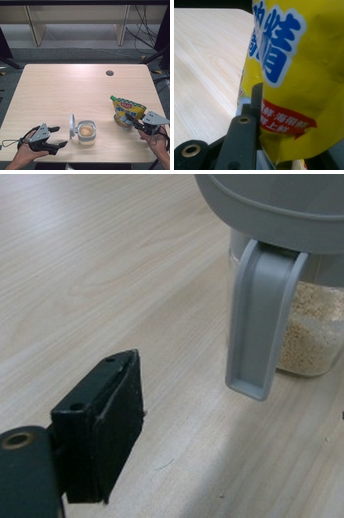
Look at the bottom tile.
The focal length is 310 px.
- Farther one, the jar at pixel (314, 328) or pixel (115, 425)?
- In this photo, of the jar at pixel (314, 328) and pixel (115, 425), the more distant one is the jar at pixel (314, 328).
- Under 8 cm from the camera, pixel (327, 393)?
- No.
- Could you estimate how far pixel (43, 209) is from the camera (cm)?
- Relative to the camera, pixel (43, 209) sits at a depth of 36.3 cm.
- Could you check if pixel (161, 239) is closer to the camera than 10 cm?
- No.
- Is pixel (46, 268) more than 50 cm from where the picture was taken?
- No.
